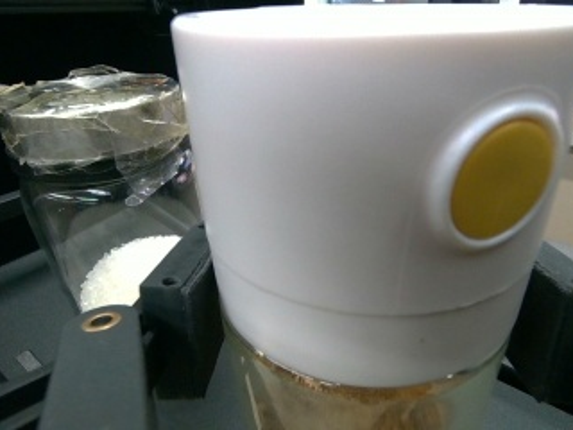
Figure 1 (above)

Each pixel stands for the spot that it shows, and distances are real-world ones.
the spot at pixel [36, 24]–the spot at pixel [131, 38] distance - 0.28 meters
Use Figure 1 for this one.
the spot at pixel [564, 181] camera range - 1.22 meters
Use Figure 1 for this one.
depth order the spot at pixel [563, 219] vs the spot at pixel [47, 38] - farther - The spot at pixel [563, 219]
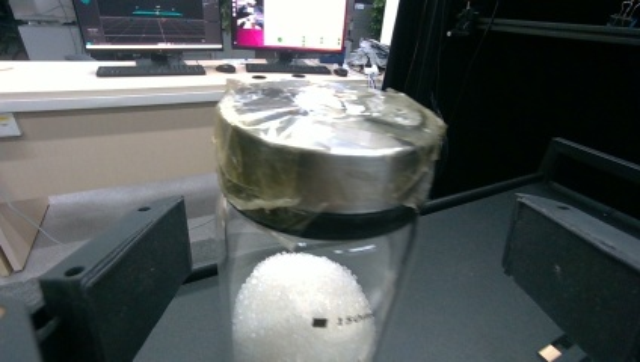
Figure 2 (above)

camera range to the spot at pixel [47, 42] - 2.80 meters
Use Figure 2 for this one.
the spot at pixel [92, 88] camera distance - 1.23 meters
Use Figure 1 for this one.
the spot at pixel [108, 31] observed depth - 1.23 meters
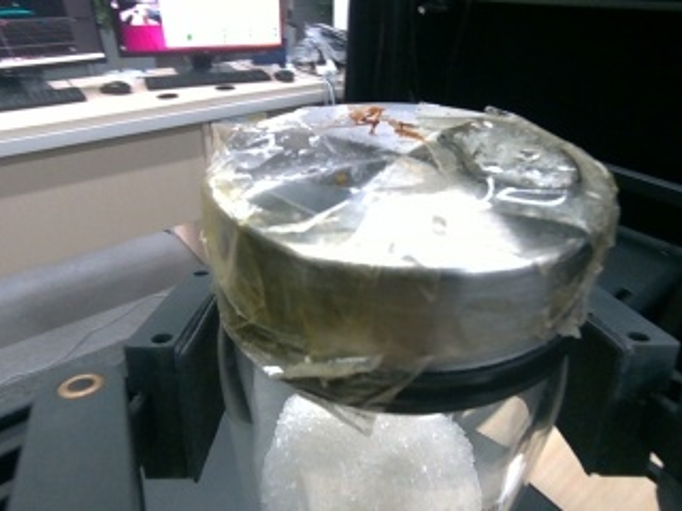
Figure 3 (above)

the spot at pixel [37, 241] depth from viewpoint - 1.36 meters
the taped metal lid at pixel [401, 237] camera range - 0.06 meters
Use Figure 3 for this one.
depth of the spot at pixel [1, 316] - 1.70 meters
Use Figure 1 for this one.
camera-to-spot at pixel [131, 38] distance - 1.29 meters
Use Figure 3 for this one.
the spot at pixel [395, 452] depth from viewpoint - 0.07 meters
